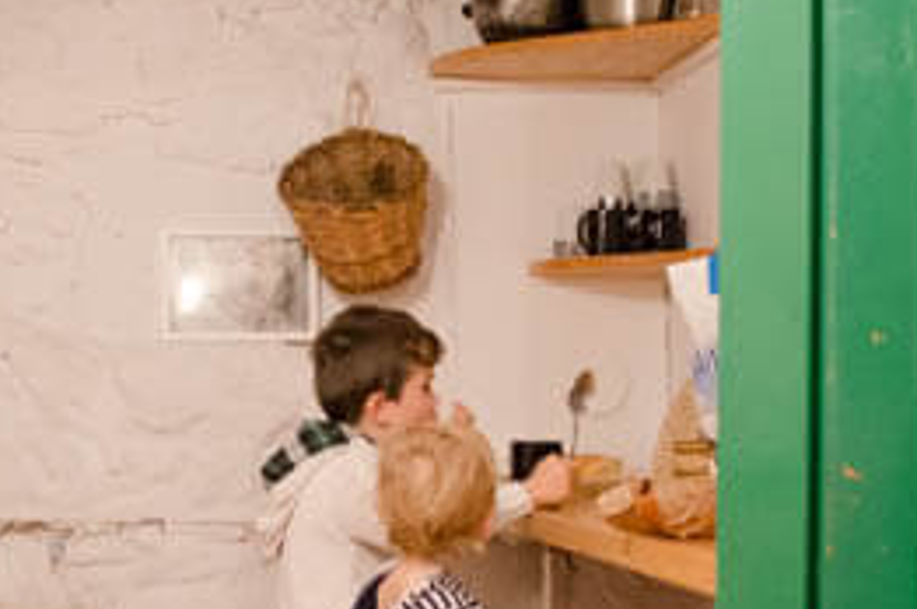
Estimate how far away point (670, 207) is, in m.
2.971
